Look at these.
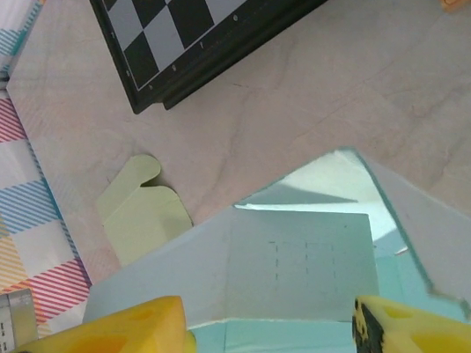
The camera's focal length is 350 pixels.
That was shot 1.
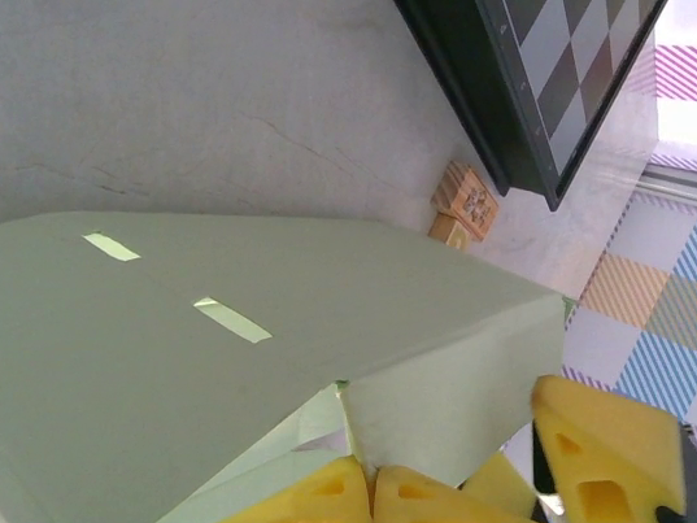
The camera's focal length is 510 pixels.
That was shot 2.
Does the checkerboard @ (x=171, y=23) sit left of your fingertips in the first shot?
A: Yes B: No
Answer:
A: Yes
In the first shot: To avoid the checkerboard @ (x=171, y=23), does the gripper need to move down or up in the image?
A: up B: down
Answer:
B: down
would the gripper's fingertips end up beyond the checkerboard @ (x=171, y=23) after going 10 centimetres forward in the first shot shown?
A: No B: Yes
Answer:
A: No
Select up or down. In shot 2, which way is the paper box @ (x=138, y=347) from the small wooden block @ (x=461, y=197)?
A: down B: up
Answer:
A: down
